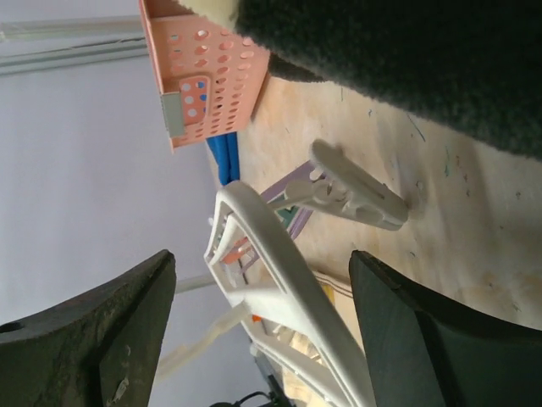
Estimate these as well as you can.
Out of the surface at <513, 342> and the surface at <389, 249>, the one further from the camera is the surface at <389, 249>.
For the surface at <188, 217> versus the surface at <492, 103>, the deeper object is the surface at <188, 217>.
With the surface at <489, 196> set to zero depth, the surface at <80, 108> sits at 712 millimetres.
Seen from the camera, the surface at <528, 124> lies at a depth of 43 millimetres.
